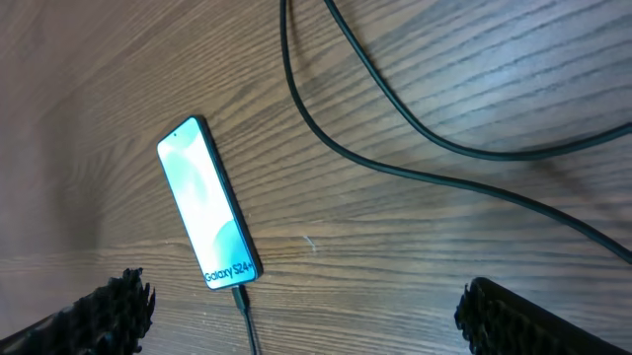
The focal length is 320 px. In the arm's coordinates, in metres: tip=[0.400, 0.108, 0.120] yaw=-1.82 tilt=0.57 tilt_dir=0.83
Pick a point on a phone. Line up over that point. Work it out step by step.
Phone: at (204, 197)
Spot straight below the gripper: (414, 200)
Error right in the image ≈ -0.189 m
Error up in the image ≈ -0.021 m
Image right, in the arm's axes = (cos(yaw), sin(yaw)) = (cos(-1.82), sin(-1.82)) = (-0.247, -0.969)
Image up, in the arm's axes = (-sin(yaw), cos(yaw)) = (0.969, -0.247)
Move = error right × image right + error up × image up = -0.189 × (-0.247, -0.969) + (-0.021) × (0.969, -0.247) = (0.026, 0.188) m
Goal = tip + move = (0.400, 0.108) + (0.026, 0.188) = (0.426, 0.296) m
Length of the move = √(0.026² + 0.188²) = 0.190 m
Already lined up (within 0.02 m)? 0.190 ≥ 0.02, so no
